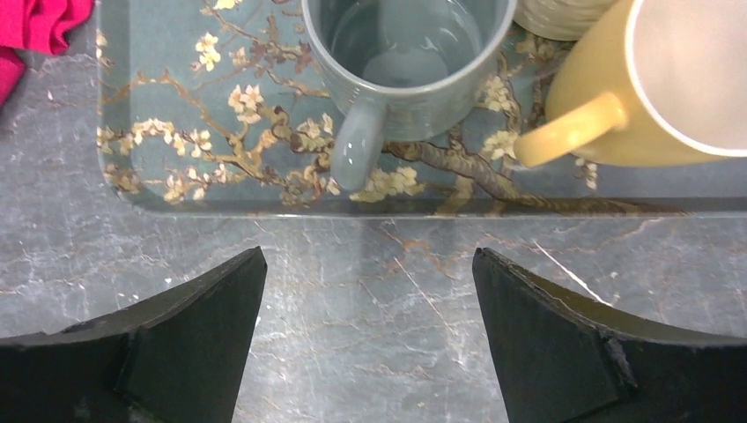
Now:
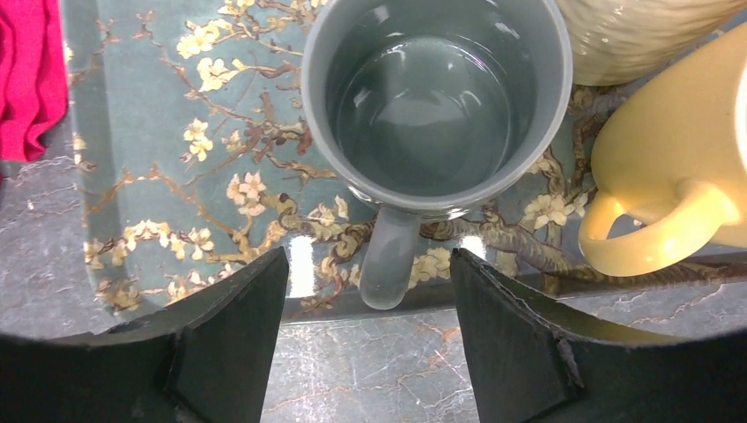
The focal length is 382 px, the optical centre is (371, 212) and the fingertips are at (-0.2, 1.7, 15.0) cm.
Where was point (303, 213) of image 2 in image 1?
[293, 125]
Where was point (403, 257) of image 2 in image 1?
[366, 147]
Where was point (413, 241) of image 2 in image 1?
[377, 133]
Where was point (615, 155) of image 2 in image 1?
[561, 94]
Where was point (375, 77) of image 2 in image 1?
[371, 14]
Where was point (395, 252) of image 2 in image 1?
[360, 141]
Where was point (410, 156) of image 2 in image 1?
[388, 74]
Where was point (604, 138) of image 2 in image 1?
[555, 81]
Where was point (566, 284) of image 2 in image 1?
[510, 206]
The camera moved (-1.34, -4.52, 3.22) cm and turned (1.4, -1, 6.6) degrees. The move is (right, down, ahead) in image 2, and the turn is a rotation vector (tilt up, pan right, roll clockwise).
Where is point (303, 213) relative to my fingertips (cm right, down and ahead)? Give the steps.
Match in image 1: (293, 125)
Lens distortion: small
Corrected for the turn = (293, 125) rotated by (-1.4, 1, -6.6) degrees = (291, 144)
Disparity in y = 144 - 213 = -69 px
Pixels from centre = 144 - 212 = -68 px
Depth = (focal length · move down - pixels from centre · move ahead) / disparity = (382 · (-4.52) - (-68) · 3.22) / (-69) = (-1726.64 - (-218.96)) / (-69) = -1507.68 / (-69) = 21.9 cm
Right of the camera = (x - centre x) · depth / focal length = (303 - 371) · 21.9 / 382 = -3.9 cm
Down from the camera = (y - centre y) · depth / focal length = (213 - 212) · 21.9 / 382 = 0.1 cm
Offset = (right, down, depth) - fingertips = (-3.9, 0.1, 21.9) - (-0.2, 1.7, 15.0) = (-3.7, -1.6, 6.9) cm
Between the fingers? no
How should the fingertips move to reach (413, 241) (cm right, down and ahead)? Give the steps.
Match in image 1: (377, 133)
Lens distortion: small
Corrected for the turn = (377, 133) rotated by (-1.4, 1, -6.6) degrees = (375, 142)
Disparity in y = 142 - 241 = -99 px
Pixels from centre = 142 - 212 = -70 px
Depth = (focal length · move down - pixels from centre · move ahead) / disparity = (382 · (-4.52) - (-70) · 3.22) / (-99) = (-1726.64 - (-225.4)) / (-99) = -1501.24 / (-99) = 15.2 cm
Right of the camera = (x - centre x) · depth / focal length = (413 - 371) · 15.2 / 382 = 1.7 cm
Down from the camera = (y - centre y) · depth / focal length = (241 - 212) · 15.2 / 382 = 1.2 cm
Offset = (right, down, depth) - fingertips = (1.7, 1.2, 15.2) - (-0.2, 1.7, 15.0) = (1.9, -0.5, 0.2) cm
Between the fingers? maybe
